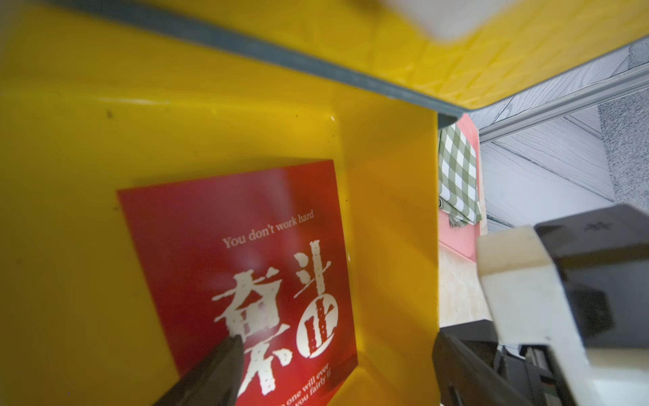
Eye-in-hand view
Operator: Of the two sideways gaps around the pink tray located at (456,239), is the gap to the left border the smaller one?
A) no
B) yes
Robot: A
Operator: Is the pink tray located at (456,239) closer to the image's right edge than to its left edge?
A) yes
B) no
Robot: A
